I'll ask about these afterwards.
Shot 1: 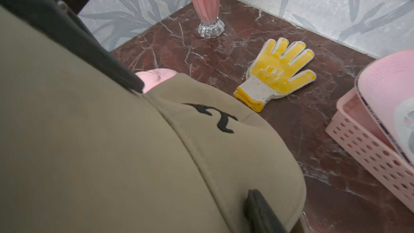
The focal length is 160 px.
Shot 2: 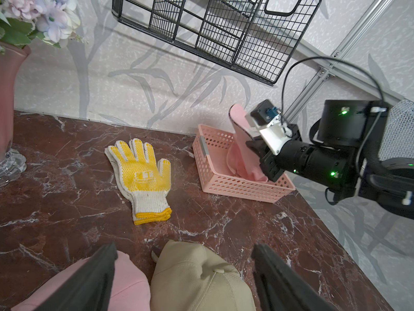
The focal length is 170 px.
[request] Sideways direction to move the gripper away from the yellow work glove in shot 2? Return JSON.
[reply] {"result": "right"}
